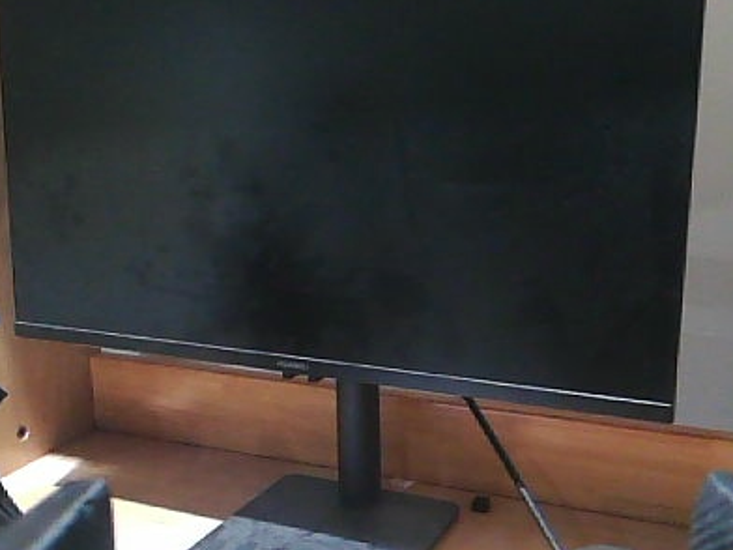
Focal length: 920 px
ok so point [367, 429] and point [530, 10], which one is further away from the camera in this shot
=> point [367, 429]
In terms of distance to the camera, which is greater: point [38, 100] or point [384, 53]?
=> point [38, 100]
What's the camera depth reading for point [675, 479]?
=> ~74.8 centimetres
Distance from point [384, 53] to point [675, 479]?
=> ~42.0 centimetres
